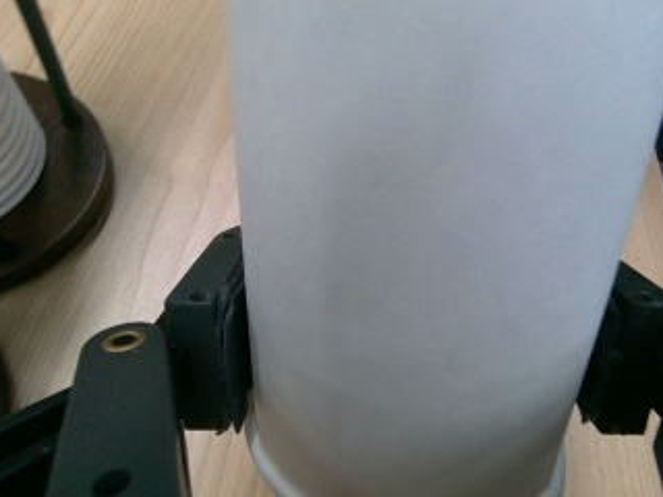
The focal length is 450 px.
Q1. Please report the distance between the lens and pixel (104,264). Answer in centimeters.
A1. Around 17.8 centimetres.

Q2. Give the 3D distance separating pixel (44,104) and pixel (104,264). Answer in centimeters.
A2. It's about 7.8 centimetres.

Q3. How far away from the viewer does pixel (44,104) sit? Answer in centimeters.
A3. Close to 19.6 centimetres.

